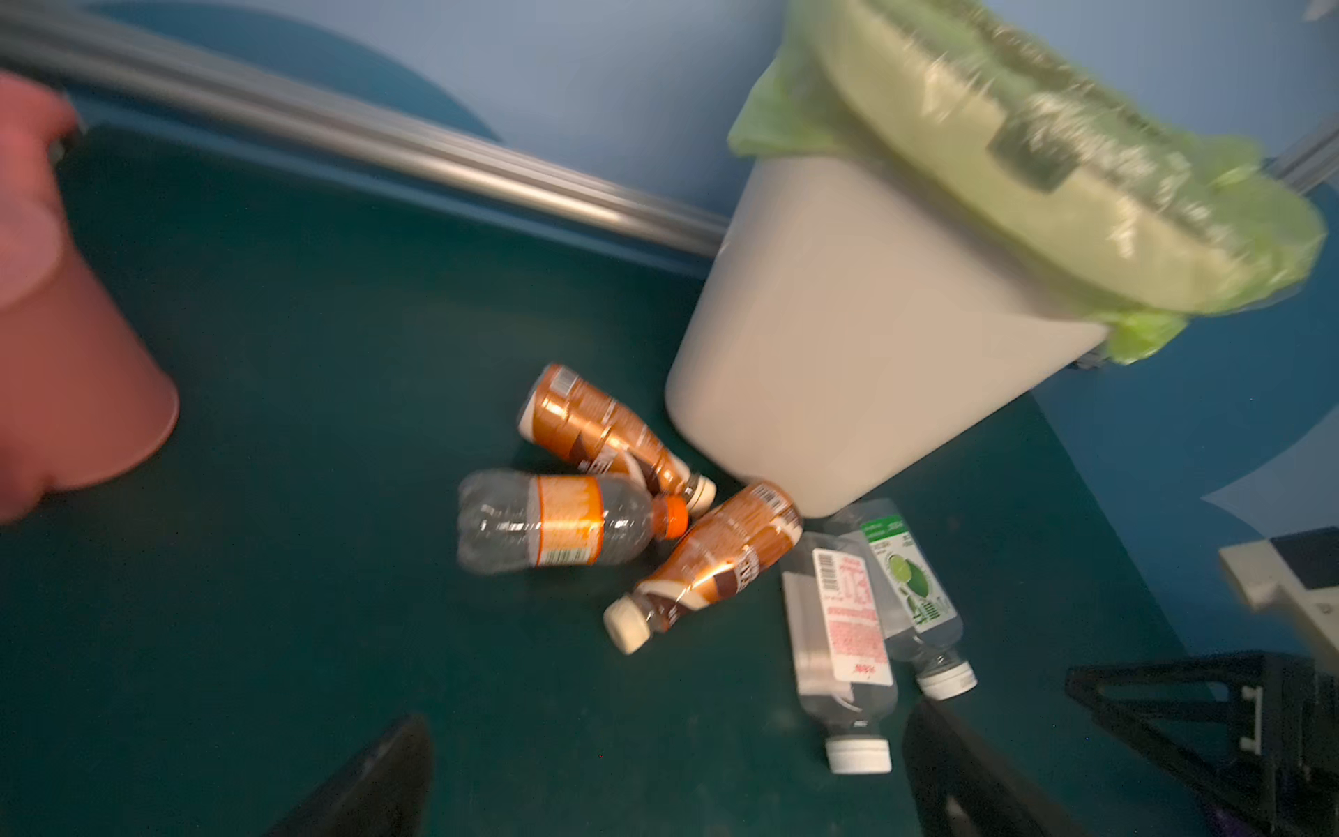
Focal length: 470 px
> Judging by the image, how wide do you think the orange label near (569, 495) is, in cm? Roughly is fine. Number only.
4
> What's the overall length of the bottle near (532, 521), in cm? Roughly is fine. Number only.
15
